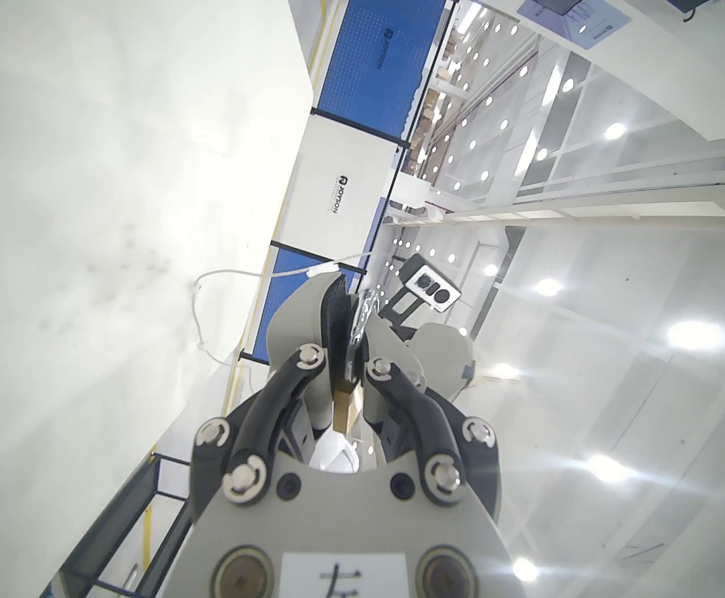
For this image, is the camera closer to point <525, 137> or not, when compared with point <543, 532>? Write 1 for yes and 0 for no.
0
Can you tell me whether point <405, 33> or point <515, 498> is closer to the camera?
Point <405, 33>.
Which is farther away in this picture, point <389, 130> or point <201, 246>?
Point <389, 130>.
How far off is point <405, 33> from point <389, 130>? Round it.
0.9 metres.
How far are point <515, 498> and point <525, 137> from each other? Round it.
9.1 metres.
For the log: distance between point <543, 532> and point <86, 493>? Round it.
8.5 metres.
